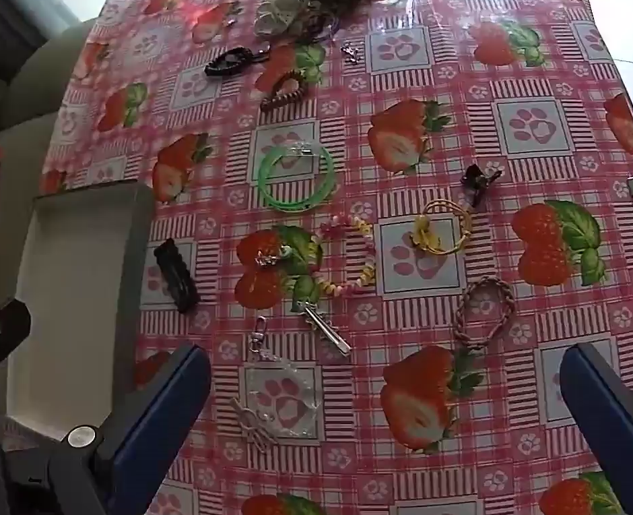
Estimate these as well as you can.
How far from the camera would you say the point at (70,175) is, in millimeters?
Roughly 512 mm from the viewpoint.

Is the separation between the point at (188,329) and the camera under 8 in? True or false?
False.

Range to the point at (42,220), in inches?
I'd say 19.1 in.

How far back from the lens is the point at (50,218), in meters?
Maybe 0.489 m.

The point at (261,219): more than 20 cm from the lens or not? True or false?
True.

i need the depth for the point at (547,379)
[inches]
It's 11.4 in away.

